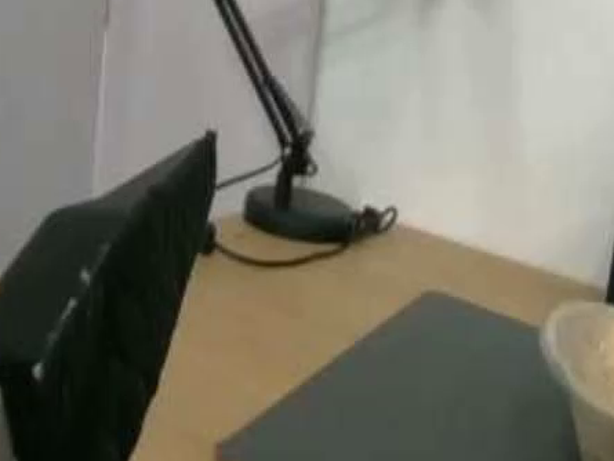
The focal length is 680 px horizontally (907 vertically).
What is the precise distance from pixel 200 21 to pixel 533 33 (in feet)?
1.84

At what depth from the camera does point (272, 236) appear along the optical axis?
0.86 meters

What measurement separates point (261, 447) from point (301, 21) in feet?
2.36

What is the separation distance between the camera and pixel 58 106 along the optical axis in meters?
1.19

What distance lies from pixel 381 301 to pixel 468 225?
1.039ft

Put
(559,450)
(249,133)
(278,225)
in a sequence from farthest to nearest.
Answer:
(249,133) > (278,225) > (559,450)

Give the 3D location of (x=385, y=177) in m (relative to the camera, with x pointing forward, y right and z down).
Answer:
(1.044, 0.125, -0.063)

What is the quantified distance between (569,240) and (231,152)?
56.1cm

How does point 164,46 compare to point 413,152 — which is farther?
point 164,46

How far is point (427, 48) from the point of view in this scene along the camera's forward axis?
994 mm

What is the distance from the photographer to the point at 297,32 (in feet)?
3.54

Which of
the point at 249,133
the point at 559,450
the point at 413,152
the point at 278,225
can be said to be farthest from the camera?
the point at 249,133

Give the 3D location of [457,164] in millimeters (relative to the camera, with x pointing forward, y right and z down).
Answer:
(981, 226, -74)

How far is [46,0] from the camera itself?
112.8 cm

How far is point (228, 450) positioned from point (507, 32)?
0.67 meters

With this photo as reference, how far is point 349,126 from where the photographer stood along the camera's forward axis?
1070mm

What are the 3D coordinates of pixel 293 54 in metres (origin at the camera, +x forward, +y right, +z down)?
(1.085, -0.019, -0.213)

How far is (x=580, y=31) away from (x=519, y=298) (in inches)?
12.25

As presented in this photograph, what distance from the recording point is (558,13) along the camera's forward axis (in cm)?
89.0

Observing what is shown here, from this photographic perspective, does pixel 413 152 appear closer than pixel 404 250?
No

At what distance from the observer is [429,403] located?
52.0 cm

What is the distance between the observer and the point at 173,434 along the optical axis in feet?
1.50

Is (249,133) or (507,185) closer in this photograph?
(507,185)
